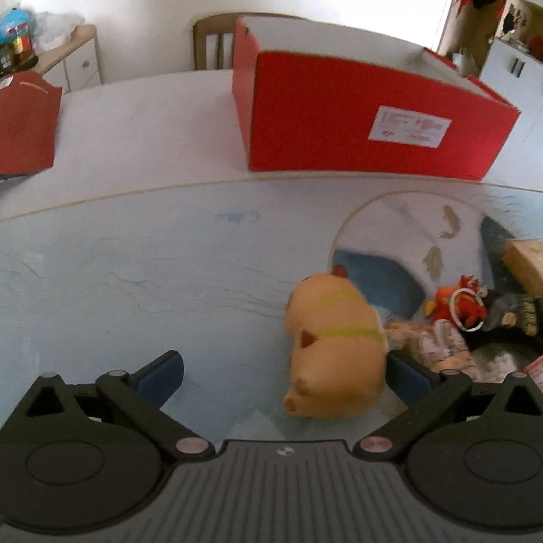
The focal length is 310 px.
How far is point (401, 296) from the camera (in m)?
0.201
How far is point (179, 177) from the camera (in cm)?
24.5
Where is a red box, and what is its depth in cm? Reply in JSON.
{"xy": [326, 97], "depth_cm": 20.3}
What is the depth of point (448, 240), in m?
0.241
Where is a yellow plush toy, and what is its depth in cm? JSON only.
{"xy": [337, 361], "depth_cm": 11.8}
